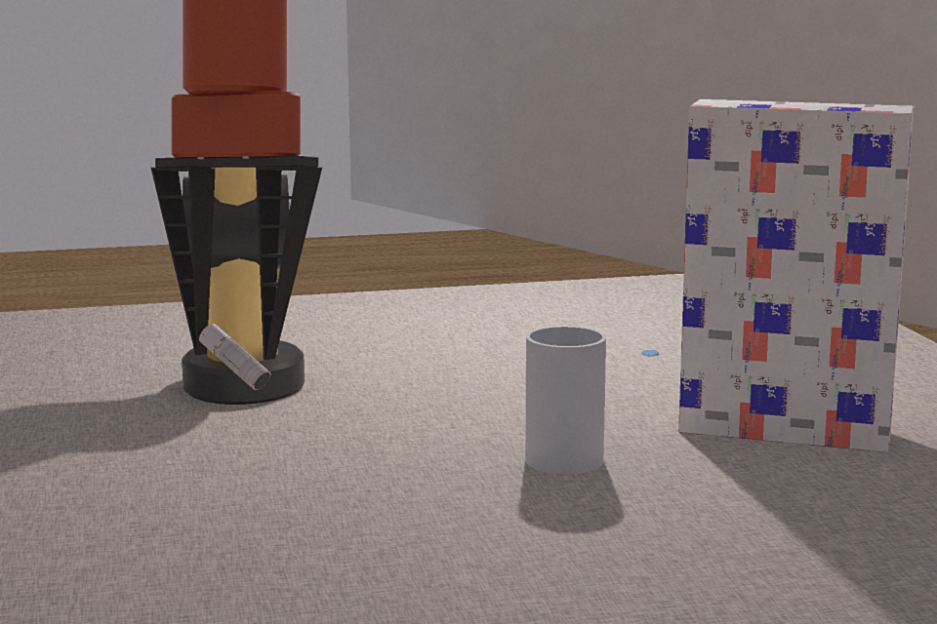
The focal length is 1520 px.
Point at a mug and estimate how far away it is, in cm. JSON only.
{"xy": [565, 399], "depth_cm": 124.2}
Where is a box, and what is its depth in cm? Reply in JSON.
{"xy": [794, 270], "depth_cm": 129.3}
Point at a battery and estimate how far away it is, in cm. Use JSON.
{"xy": [234, 357], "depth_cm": 91.7}
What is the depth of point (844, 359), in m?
1.298
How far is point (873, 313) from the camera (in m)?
1.281
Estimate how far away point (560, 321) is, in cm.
173.6
